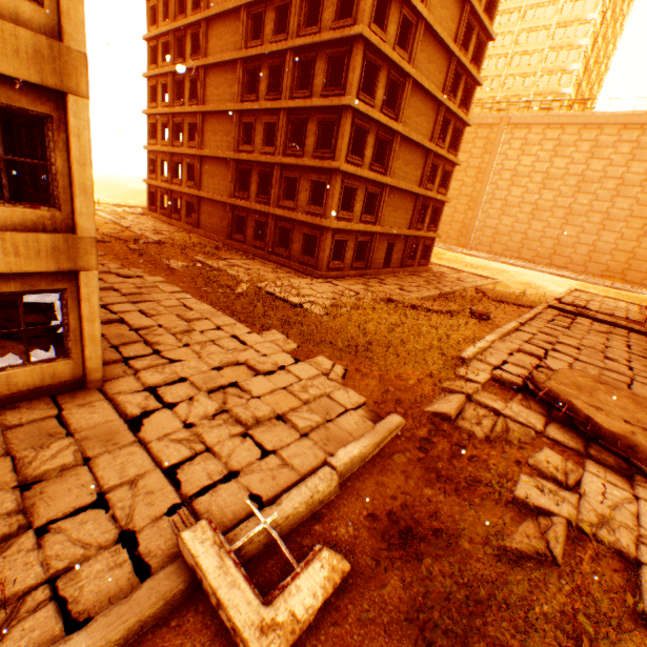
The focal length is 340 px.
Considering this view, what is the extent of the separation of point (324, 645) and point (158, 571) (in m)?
2.19

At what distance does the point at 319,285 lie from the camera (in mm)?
18725

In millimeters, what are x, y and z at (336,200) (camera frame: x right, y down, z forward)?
(734, -7154, 19402)

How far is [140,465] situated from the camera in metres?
5.77

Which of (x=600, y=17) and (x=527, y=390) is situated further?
(x=600, y=17)

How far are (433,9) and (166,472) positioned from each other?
2739 centimetres

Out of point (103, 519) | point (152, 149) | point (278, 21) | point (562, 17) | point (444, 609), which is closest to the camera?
point (444, 609)

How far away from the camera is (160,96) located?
30500 mm

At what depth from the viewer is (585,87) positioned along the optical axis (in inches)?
2139

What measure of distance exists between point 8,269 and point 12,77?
2965 millimetres

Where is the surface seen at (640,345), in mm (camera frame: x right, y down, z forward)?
(15301, 1053, 16067)

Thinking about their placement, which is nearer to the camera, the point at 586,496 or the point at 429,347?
the point at 586,496

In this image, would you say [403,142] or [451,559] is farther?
[403,142]

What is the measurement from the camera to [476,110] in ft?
187

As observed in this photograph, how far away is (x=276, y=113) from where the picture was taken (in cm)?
2130

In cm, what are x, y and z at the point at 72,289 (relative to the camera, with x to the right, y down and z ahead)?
(-496, -67, 670)

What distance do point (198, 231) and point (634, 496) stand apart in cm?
3013

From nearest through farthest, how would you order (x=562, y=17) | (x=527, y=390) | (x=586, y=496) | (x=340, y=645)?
(x=340, y=645) < (x=586, y=496) < (x=527, y=390) < (x=562, y=17)

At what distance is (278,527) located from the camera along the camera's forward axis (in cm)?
505

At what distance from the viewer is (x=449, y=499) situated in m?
6.21

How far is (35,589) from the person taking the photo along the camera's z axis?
396cm

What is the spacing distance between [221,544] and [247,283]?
44.7 ft

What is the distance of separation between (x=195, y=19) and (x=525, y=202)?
43.8 m
